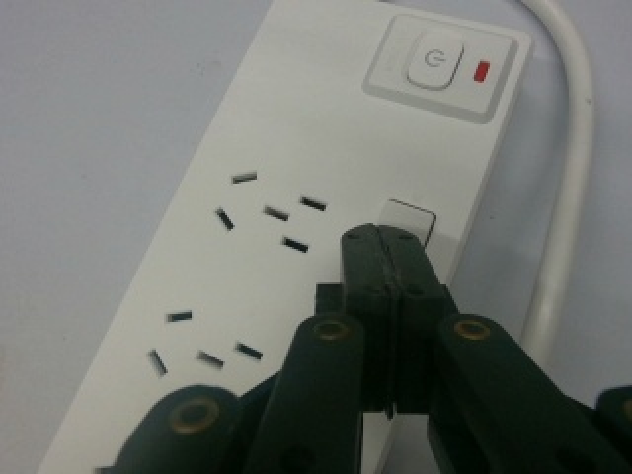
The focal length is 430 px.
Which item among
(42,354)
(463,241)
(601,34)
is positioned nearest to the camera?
(463,241)

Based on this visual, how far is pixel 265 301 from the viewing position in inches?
4.69

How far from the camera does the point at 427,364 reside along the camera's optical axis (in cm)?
7.4

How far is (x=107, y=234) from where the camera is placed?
0.17 m

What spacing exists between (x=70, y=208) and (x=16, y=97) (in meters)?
0.07

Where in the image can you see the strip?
(297, 157)

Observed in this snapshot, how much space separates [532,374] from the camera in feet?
0.19

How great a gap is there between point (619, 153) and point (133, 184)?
0.560ft

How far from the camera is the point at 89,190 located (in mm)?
175

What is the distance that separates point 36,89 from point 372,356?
0.655 ft

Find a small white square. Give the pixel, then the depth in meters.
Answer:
[411,218], 0.114 meters

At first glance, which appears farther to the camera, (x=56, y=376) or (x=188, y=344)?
(x=56, y=376)

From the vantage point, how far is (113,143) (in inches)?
7.01

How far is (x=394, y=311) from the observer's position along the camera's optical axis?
0.07 metres

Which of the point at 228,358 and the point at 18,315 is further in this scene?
the point at 18,315

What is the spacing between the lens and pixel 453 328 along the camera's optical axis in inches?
2.74

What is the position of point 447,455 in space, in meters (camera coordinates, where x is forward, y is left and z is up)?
(0.066, -0.021, -0.034)

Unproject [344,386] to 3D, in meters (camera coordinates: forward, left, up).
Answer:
(0.060, -0.004, -0.021)

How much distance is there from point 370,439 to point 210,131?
10.1 centimetres
